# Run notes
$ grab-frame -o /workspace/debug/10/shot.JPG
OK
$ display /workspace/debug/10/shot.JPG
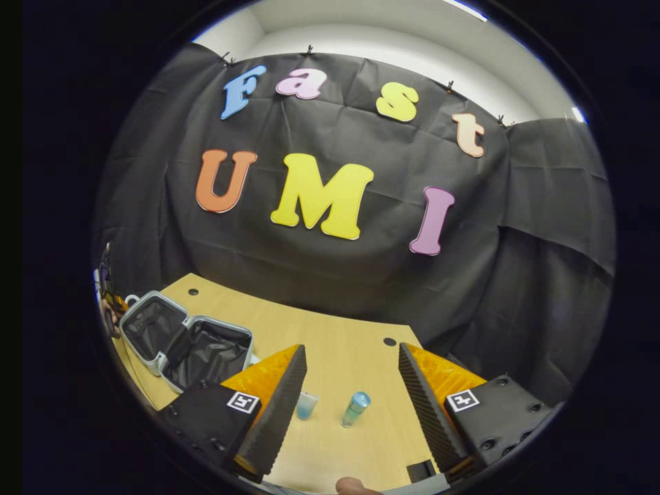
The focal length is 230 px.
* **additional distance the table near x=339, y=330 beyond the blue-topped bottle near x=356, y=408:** 47 cm
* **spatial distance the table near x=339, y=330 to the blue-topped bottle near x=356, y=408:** 47 cm
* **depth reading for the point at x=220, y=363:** 42 cm
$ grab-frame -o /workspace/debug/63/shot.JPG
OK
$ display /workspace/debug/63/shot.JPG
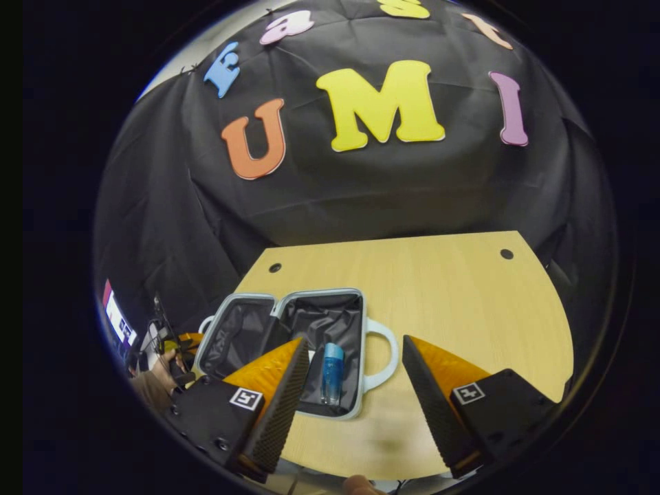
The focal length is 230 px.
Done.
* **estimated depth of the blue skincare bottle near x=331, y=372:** 34 cm
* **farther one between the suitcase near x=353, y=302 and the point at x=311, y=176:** the point at x=311, y=176
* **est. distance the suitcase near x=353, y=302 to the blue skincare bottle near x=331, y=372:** 20 cm
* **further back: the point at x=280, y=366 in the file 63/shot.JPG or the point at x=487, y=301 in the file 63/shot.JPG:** the point at x=487, y=301 in the file 63/shot.JPG
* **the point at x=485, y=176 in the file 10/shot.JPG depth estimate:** 77 cm
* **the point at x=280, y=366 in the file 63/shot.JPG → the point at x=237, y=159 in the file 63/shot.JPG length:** 86 cm
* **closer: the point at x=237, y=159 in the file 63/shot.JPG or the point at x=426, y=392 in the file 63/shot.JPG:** the point at x=426, y=392 in the file 63/shot.JPG
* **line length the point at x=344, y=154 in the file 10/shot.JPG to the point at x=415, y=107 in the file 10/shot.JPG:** 45 cm
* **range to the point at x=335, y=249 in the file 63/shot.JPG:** 80 cm
